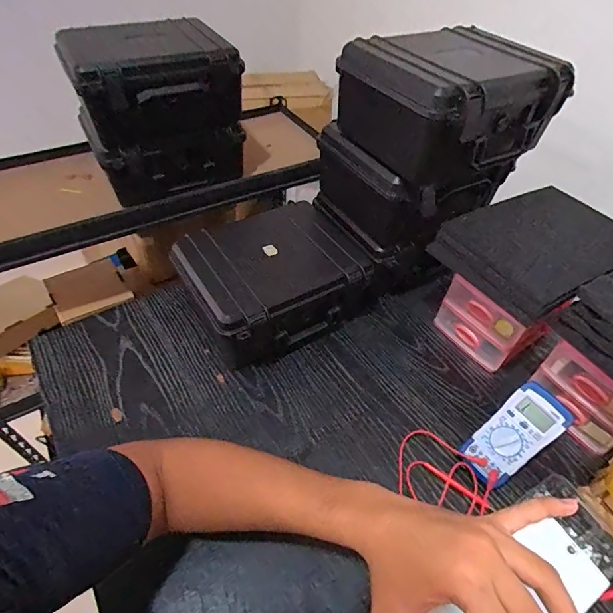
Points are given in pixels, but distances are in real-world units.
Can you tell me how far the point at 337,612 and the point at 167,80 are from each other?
77.5cm

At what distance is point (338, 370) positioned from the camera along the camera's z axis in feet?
2.104

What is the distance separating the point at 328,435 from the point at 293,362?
0.416 ft

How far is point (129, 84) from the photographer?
0.630 meters

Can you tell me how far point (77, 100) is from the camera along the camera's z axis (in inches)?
31.28

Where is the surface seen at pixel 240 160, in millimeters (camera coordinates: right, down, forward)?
(-140, -308, 857)

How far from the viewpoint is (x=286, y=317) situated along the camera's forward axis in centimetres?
62.5

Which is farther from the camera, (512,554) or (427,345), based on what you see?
(427,345)

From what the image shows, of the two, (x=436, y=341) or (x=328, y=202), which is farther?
(x=328, y=202)

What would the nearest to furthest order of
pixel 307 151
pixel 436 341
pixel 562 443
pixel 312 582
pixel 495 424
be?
pixel 312 582, pixel 495 424, pixel 562 443, pixel 436 341, pixel 307 151

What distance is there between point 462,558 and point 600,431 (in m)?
0.432

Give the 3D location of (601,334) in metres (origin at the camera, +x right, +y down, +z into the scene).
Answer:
(0.334, 0.031, 0.461)

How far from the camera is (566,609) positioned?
268 millimetres

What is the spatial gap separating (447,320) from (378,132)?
33.2cm

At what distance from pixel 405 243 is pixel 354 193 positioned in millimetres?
128

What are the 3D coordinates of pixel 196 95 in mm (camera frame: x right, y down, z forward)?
(-191, -367, 706)

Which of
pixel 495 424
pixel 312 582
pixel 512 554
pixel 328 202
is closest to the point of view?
pixel 512 554

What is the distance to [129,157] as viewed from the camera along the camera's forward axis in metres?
0.722

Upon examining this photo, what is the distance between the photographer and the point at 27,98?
69.5 centimetres

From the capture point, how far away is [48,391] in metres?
0.613

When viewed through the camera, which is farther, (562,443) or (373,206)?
(373,206)

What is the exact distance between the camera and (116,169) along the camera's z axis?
735 millimetres

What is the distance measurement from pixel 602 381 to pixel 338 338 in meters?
0.366
